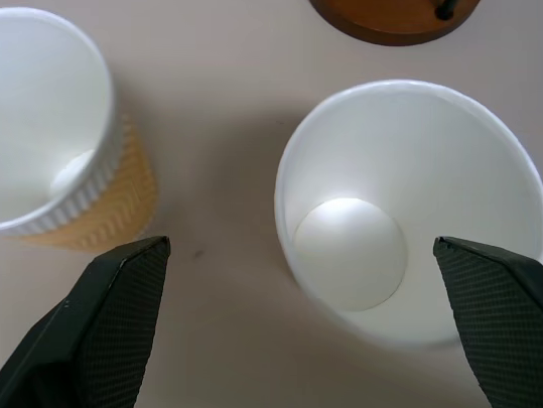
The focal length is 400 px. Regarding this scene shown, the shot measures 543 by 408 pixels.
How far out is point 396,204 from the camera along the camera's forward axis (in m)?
0.182

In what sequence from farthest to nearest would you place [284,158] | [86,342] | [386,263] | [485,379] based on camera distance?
1. [386,263]
2. [284,158]
3. [485,379]
4. [86,342]

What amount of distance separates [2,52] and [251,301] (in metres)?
0.136

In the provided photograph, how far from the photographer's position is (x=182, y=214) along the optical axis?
197 mm

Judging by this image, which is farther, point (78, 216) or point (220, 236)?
point (220, 236)

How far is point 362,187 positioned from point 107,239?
115mm

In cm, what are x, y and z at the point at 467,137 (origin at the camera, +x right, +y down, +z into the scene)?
(6.3, -2.1, 13.0)

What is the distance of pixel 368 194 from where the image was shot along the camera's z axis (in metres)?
0.189

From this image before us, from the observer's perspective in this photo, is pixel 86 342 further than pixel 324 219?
No

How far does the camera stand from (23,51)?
13.7cm

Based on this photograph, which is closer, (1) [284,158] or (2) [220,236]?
(1) [284,158]

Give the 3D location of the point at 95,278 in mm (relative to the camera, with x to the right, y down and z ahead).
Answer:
(-32, 13, 70)

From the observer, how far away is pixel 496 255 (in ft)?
0.267

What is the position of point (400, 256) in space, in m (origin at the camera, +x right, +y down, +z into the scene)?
(0.061, 0.025, 0.190)

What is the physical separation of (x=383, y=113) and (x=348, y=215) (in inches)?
2.88

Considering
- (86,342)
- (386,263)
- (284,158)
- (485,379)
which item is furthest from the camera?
(386,263)

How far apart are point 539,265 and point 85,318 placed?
0.082 meters

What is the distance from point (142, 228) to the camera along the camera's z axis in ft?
0.623

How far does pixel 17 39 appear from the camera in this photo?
13.2 centimetres

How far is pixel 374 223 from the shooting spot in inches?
7.66

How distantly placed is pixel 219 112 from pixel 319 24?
7.9cm

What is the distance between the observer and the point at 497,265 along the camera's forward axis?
78mm

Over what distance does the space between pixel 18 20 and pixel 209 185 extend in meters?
0.103
